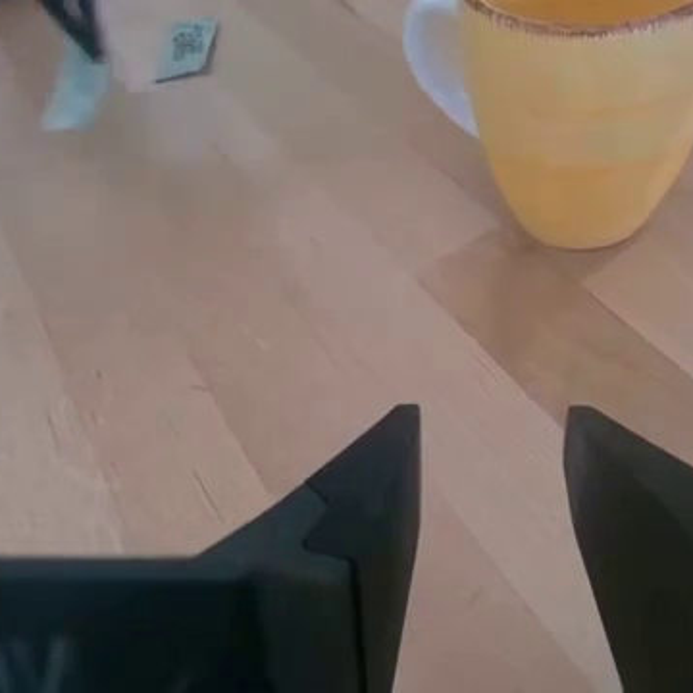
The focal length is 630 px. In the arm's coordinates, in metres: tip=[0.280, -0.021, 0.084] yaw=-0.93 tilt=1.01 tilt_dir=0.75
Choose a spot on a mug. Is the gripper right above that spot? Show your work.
Mug: pixel (576, 79)
Going straight down, the gripper lands at: (528, 601)
Error right in the image ≈ 0.029 m
Error up in the image ≈ 0.118 m
Image right, in the arm's axes = (cos(yaw), sin(yaw)) = (cos(-0.93), sin(-0.93)) = (0.598, -0.802)
Image up, in the arm's axes = (-sin(yaw), cos(yaw)) = (0.802, 0.598)
Move = error right * image right + error up * image up = 0.029 * (0.598, -0.802) + 0.118 * (0.802, 0.598) = (0.112, 0.047) m
Target = tip + move = (0.280, -0.021) + (0.112, 0.047) = (0.392, 0.026) m
Length of the move = sqrt(0.112^2 + 0.047^2) = 0.121 m
Lined up (within 0.02 m)? 0.121 >= 0.02, so no
